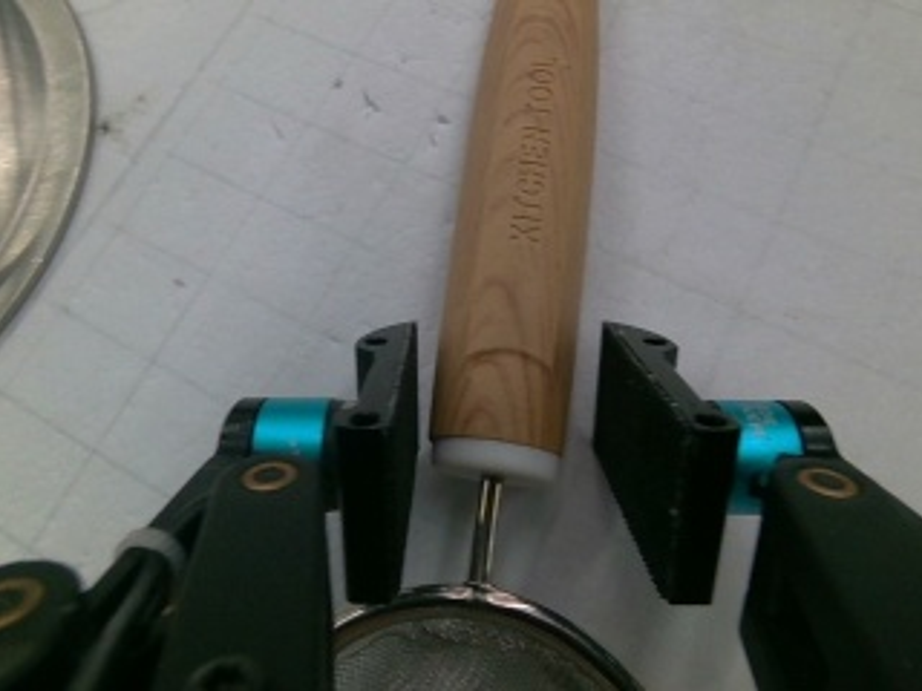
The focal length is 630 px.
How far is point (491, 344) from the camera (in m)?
0.10
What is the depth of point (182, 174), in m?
0.13
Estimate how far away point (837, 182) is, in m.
0.12
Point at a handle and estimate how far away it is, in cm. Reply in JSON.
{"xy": [505, 352], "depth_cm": 9.7}
